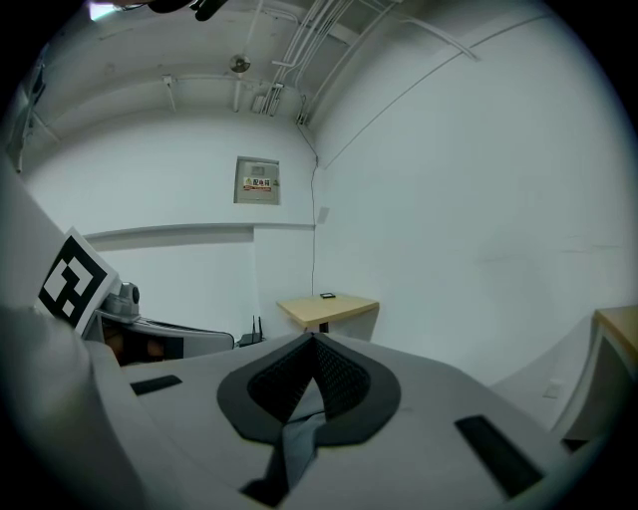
Question: Find a light wooden desk. Give the pixel, then the depth in feet. (Use "N/A" if it's out of view.)
Answer: (329,308), 3.0 feet

Question: Which is further into the scene, the surface at (222,262) or the surface at (380,305)? Reply in plain English.
Answer: Of the pair the surface at (222,262) and the surface at (380,305), the one farther out is the surface at (222,262).

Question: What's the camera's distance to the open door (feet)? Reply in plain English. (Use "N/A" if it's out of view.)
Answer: N/A

Question: Point to the small labelled wall panel. (Use "N/A" if it's out of view.)
Answer: (256,180)

